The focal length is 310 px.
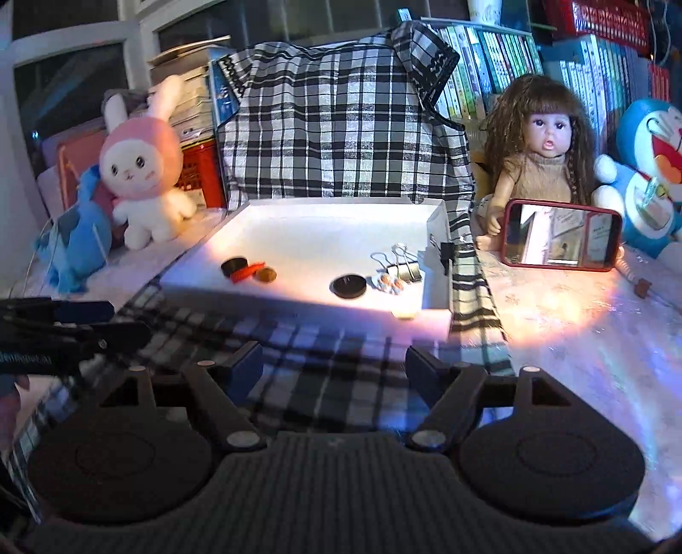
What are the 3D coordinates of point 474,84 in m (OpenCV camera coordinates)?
(0.227, -0.309, 0.426)

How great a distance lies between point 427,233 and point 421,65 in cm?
22.9

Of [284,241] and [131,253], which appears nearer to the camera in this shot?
[284,241]

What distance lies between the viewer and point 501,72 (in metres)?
0.403

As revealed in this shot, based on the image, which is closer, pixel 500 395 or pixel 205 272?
pixel 500 395

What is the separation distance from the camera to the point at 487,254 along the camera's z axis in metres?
0.361

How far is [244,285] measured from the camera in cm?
35.1

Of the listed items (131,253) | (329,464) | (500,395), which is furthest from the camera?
(131,253)

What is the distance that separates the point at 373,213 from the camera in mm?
445

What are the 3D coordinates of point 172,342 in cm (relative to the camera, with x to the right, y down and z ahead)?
(-16.5, 7.3, 28.4)

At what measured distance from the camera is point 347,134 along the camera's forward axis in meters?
0.441

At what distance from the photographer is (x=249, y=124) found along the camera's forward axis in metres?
0.470

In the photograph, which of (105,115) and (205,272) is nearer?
(205,272)

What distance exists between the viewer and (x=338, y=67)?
42.0 centimetres

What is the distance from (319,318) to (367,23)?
28.11 inches

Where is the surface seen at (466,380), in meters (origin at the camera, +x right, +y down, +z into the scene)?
(0.036, 0.031, 0.080)

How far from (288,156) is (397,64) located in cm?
21.8

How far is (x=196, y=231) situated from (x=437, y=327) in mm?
437

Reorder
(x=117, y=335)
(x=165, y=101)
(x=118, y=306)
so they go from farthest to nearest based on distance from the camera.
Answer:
1. (x=165, y=101)
2. (x=118, y=306)
3. (x=117, y=335)

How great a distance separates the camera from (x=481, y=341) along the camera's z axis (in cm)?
24.3

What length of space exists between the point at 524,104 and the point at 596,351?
286mm

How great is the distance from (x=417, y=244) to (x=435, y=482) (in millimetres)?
357

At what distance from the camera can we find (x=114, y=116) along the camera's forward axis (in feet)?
1.399
